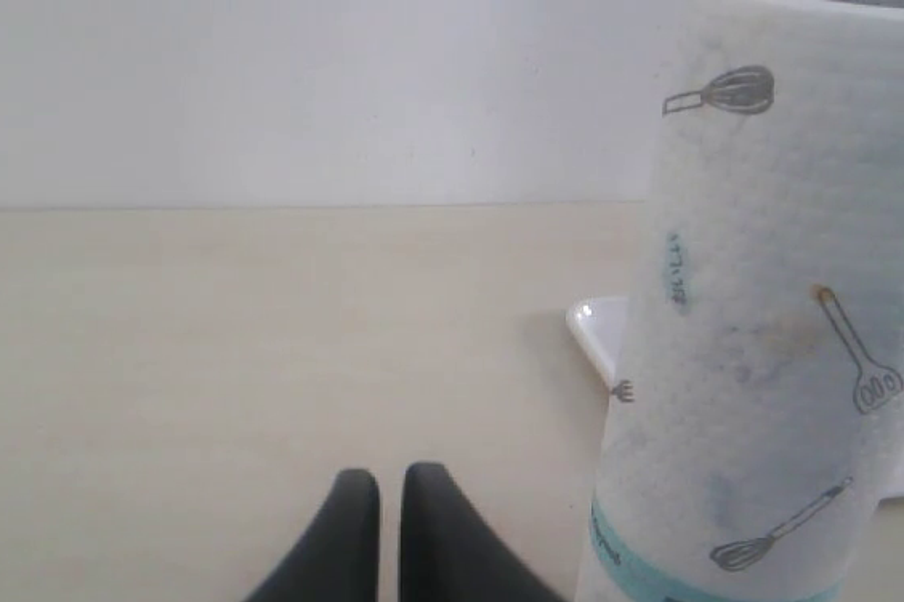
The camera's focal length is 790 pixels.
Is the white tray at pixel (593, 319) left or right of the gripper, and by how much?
Around 5.1 in to the right.
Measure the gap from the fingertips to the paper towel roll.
Looks like 5.0 in.
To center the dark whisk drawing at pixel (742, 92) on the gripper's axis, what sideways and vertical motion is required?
It's 3.0 in to the right and 2.5 in up.
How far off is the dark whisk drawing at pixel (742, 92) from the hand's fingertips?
I'd put it at 5.0 in.
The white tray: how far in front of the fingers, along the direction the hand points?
Roughly 15.0 in.
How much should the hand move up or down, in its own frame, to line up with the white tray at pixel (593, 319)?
The TCP, moving up or down in the gripper's own frame to center on the white tray at pixel (593, 319), needs to go 3.5 in down.
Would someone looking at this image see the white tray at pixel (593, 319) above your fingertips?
Yes.
